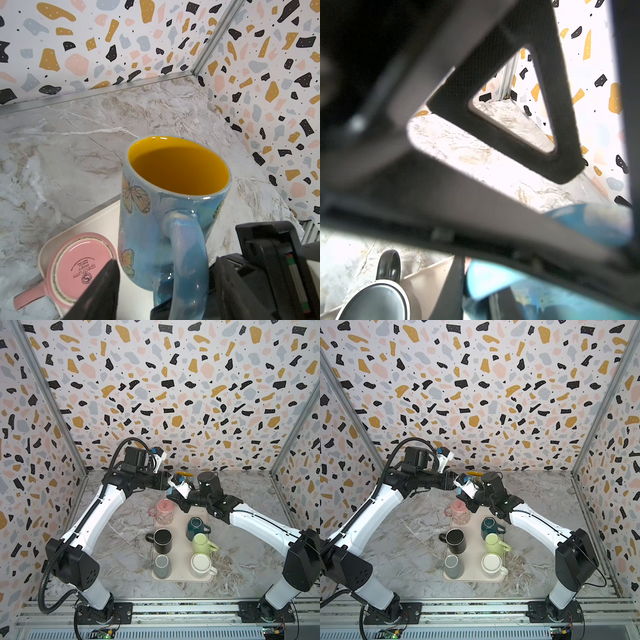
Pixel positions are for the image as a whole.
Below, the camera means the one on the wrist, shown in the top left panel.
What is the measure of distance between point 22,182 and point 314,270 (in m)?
0.440

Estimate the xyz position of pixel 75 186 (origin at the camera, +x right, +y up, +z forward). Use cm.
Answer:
(-18.0, -5.4, 39.0)

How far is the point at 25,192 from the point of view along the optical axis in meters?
0.352

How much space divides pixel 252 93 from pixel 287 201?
43.5 centimetres

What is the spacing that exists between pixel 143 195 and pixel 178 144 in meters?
0.063

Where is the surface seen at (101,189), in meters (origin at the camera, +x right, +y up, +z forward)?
(-0.131, -0.062, 0.408)

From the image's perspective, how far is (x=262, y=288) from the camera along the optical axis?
0.102m

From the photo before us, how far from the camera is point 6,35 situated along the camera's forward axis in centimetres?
33.4

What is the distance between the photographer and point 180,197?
0.345 feet

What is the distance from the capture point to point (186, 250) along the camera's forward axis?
92 millimetres

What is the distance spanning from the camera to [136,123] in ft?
1.721

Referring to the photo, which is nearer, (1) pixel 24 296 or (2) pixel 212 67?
(1) pixel 24 296

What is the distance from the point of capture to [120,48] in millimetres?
493

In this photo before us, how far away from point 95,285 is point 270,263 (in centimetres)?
10.1

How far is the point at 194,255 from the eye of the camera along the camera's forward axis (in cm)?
9.1

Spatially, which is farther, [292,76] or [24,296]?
[292,76]

